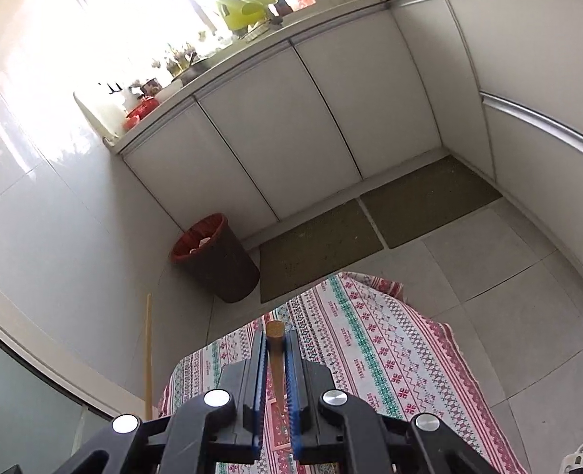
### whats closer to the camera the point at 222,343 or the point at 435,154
point at 222,343

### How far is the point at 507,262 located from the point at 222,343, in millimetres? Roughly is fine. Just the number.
796

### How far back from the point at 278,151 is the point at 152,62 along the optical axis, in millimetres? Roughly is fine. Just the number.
195

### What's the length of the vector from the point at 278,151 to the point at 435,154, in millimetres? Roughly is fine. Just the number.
675

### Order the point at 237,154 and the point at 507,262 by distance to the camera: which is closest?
point at 507,262

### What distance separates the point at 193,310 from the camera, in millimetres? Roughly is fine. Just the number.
1080

